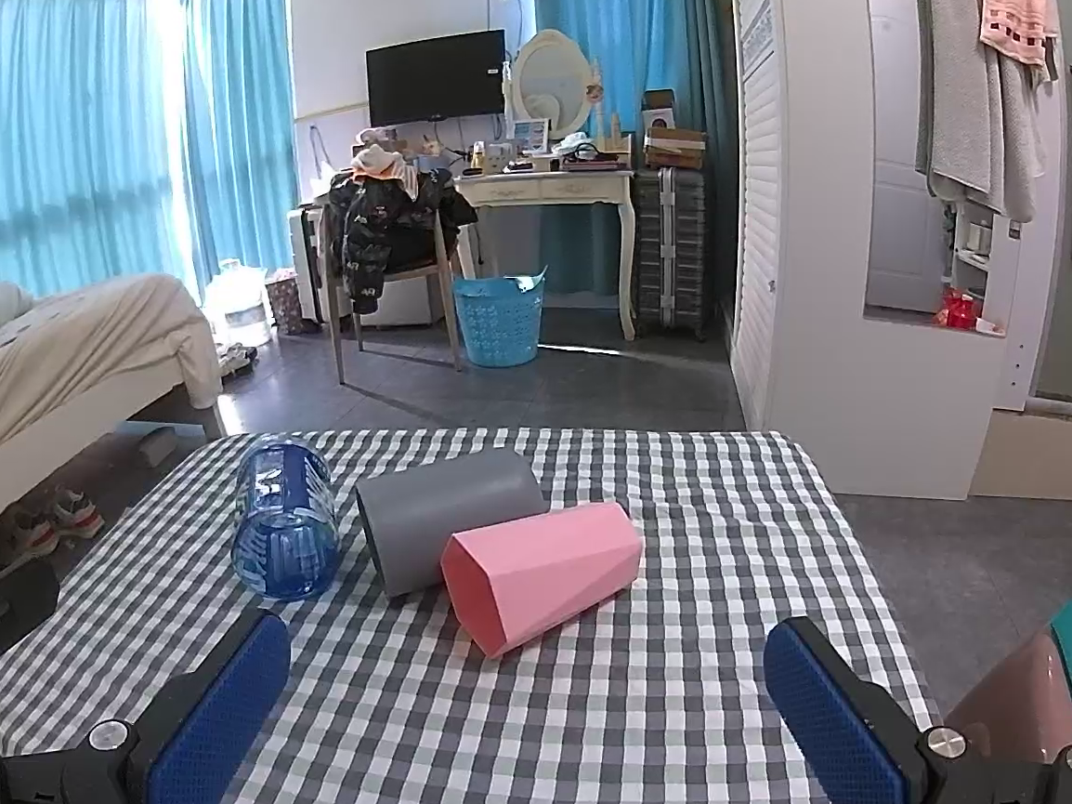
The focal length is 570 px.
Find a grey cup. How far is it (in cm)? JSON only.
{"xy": [451, 520], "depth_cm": 31.4}
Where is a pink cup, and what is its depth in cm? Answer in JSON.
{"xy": [544, 575], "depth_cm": 27.5}
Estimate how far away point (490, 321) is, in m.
2.064
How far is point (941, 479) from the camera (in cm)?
116.7
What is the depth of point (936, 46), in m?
0.694
